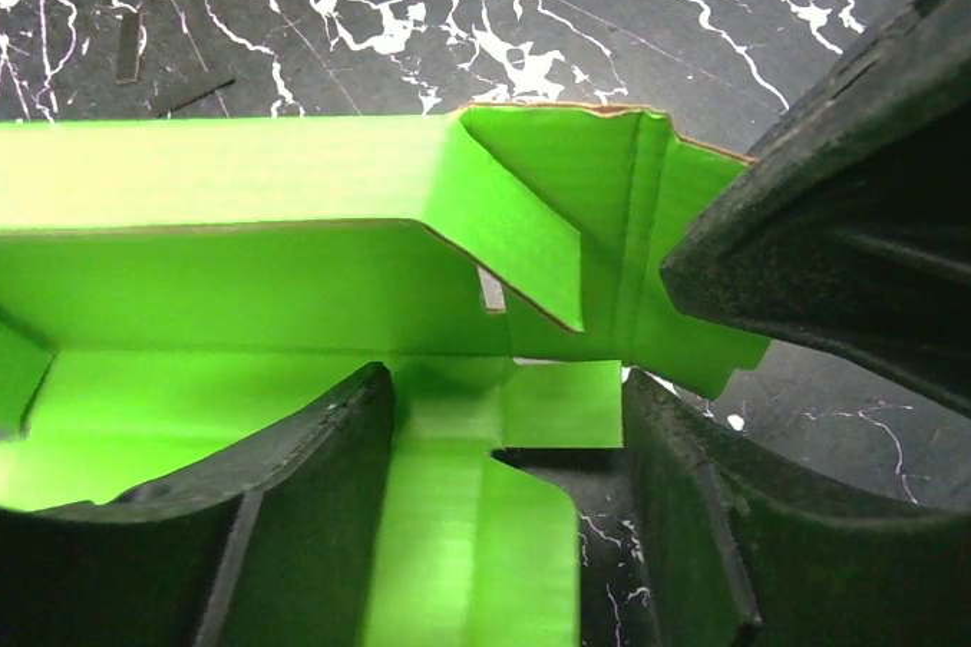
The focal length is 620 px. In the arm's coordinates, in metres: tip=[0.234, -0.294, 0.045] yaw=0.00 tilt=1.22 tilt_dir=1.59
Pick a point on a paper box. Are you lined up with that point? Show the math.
Paper box: at (204, 172)
Where the gripper would land, going straight down: (503, 382)
Gap right in the picture ≈ -0.036 m
Gap up in the picture ≈ 0.011 m
Picture right, in the arm's axes = (cos(yaw), sin(yaw)) = (cos(0.00), sin(0.00)) = (1.000, 0.000)
Picture up, in the arm's axes = (-sin(yaw), cos(yaw)) = (0.000, 1.000)
Move = gap right * picture right + gap up * picture up = -0.036 * (1.000, 0.000) + 0.011 * (0.000, 1.000) = (-0.036, 0.011) m
New position = tip + move = (0.234, -0.294) + (-0.036, 0.011) = (0.198, -0.283) m
Length of the move = sqrt((-0.036)^2 + 0.011^2) = 0.038 m
Lined up (within 0.02 m)? 0.038 >= 0.02, so no
